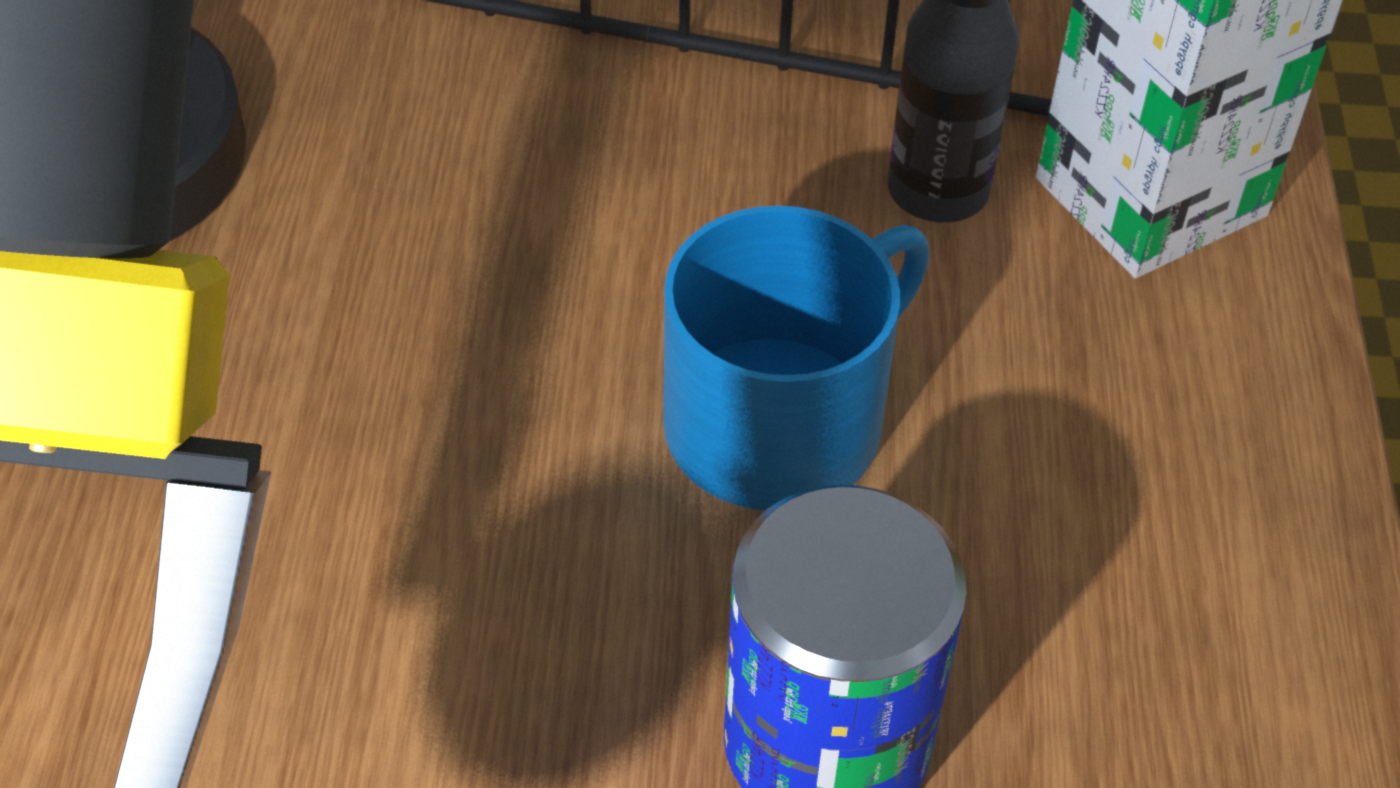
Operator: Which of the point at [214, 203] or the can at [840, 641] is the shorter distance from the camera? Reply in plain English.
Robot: The can at [840, 641], by the look of it.
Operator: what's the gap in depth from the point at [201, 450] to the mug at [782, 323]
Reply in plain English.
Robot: Around 42.4 cm, I think.
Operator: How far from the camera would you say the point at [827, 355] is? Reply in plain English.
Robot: Looks like 82.1 cm.
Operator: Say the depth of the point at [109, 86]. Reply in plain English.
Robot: Its depth is about 36.7 cm.
